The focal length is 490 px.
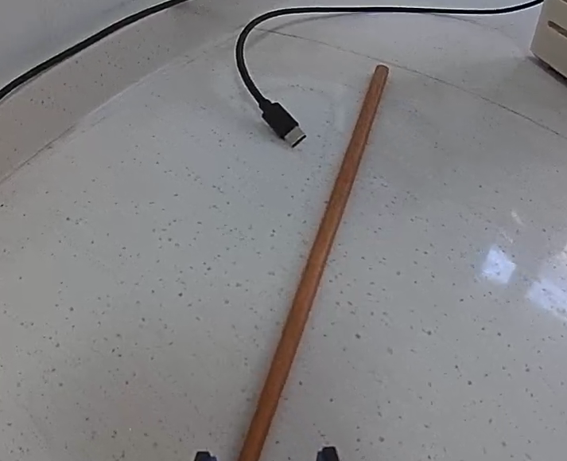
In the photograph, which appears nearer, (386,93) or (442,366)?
(442,366)

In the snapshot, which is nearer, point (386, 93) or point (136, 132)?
point (136, 132)

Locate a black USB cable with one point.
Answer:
[269,111]

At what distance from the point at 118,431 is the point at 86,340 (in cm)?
3.5

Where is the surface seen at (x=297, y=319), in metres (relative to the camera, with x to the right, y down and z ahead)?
(0.004, 0.028, 0.153)

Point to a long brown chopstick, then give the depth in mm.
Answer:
[319,271], 167 mm

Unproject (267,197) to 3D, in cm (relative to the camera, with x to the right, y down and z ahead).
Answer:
(-0.6, -1.3, 19.3)

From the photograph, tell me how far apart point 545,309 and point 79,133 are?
224mm

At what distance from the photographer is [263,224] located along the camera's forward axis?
0.183 metres

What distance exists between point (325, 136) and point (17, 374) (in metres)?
0.162

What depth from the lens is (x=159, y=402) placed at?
0.435 feet

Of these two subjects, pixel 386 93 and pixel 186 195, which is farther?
pixel 386 93

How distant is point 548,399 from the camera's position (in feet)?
0.437

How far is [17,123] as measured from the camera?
0.206 meters

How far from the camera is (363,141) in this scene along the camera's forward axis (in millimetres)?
220

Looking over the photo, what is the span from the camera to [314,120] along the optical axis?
0.233 metres

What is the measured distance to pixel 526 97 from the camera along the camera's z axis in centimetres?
26.9

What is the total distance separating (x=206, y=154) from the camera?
21.3 centimetres
